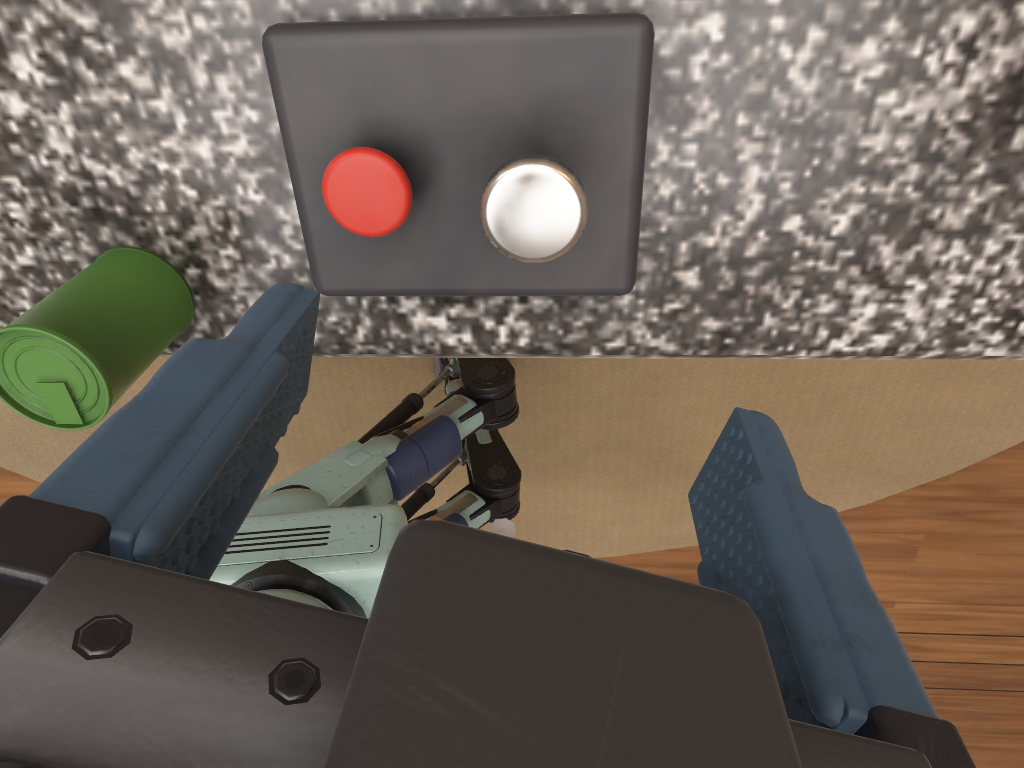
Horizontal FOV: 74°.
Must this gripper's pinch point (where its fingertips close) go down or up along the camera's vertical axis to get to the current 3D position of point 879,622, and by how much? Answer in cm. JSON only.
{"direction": "down", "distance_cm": 3.4}

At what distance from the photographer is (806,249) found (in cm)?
34.9

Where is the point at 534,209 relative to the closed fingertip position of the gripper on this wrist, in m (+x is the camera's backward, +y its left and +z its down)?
(-0.114, -0.008, -0.073)

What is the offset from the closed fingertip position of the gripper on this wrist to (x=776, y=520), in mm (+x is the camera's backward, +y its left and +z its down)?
(36, -46, 21)

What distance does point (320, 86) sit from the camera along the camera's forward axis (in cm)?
30.0

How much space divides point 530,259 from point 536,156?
0.04m

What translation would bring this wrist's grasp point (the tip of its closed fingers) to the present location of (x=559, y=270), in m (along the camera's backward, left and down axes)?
(-0.184, -0.023, -0.061)

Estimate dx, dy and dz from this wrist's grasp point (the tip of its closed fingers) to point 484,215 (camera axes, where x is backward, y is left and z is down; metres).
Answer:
(-0.117, 0.012, -0.072)

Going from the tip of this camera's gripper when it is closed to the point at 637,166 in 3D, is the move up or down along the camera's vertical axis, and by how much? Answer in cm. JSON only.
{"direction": "up", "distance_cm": 10.3}

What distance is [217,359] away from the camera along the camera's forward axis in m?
0.12

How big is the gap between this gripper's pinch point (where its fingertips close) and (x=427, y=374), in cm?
136.6

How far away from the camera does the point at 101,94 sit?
32.7cm

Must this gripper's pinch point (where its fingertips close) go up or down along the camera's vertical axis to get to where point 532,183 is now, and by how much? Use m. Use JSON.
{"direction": "up", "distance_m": 0.082}

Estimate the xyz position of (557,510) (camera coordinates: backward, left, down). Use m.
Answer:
(-1.720, -0.115, 0.319)

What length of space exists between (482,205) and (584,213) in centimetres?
4.1

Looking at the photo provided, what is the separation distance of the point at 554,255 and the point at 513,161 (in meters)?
0.04

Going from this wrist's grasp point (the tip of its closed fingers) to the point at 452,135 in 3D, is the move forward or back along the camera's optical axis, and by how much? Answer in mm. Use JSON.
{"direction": "forward", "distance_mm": 150}

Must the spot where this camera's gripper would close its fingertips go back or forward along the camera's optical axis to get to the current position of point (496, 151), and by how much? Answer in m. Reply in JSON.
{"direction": "forward", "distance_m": 0.153}

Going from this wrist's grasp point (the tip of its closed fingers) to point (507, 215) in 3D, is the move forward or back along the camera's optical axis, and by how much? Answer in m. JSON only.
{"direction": "forward", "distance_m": 0.116}

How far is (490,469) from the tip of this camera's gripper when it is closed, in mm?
993
